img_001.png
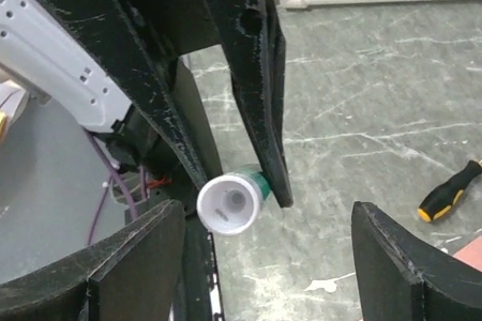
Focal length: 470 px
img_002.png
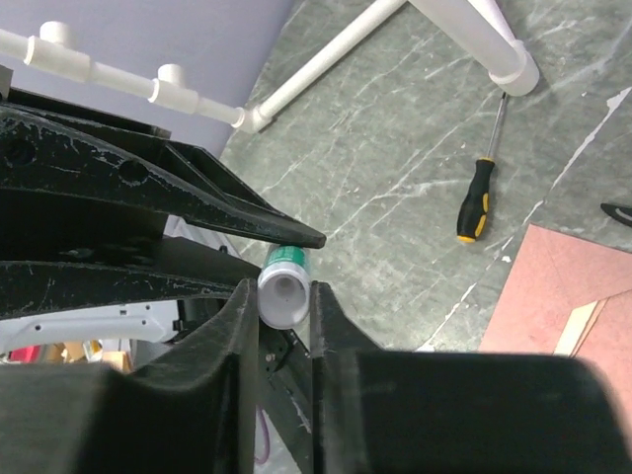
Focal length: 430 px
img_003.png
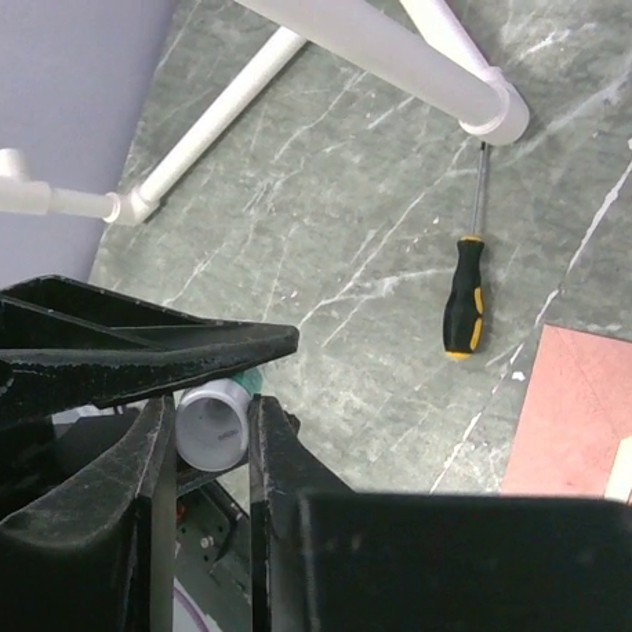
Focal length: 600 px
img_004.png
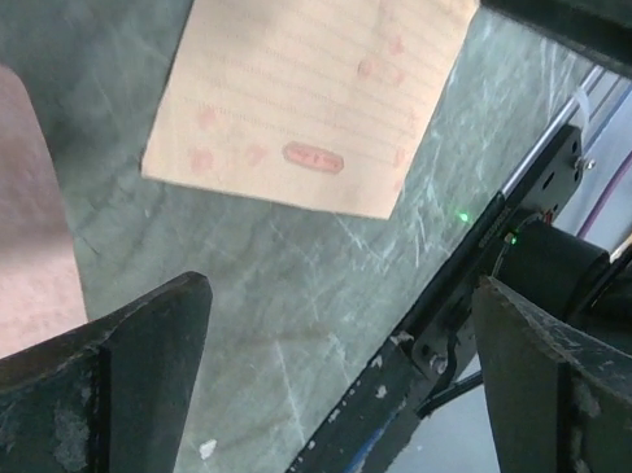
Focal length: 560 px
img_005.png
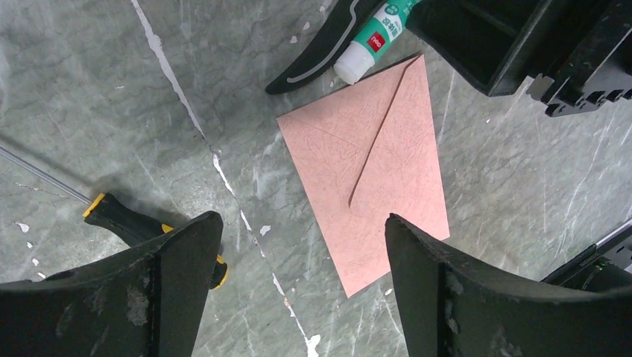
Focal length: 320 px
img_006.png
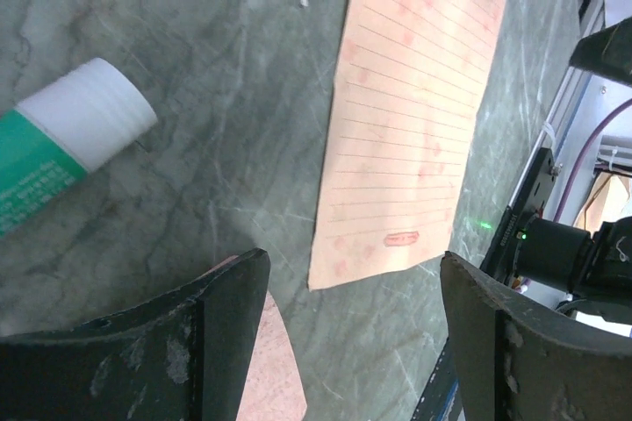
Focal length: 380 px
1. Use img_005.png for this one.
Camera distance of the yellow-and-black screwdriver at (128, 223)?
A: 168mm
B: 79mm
A
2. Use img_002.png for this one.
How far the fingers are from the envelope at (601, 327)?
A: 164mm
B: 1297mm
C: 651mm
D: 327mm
D
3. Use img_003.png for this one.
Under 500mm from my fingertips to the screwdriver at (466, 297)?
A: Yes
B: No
A
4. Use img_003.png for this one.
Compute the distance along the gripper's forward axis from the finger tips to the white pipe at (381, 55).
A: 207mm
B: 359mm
A
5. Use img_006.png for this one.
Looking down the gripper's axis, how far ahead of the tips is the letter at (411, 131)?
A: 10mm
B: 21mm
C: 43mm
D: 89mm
D
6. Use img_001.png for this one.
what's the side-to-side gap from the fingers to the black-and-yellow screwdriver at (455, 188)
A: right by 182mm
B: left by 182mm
A
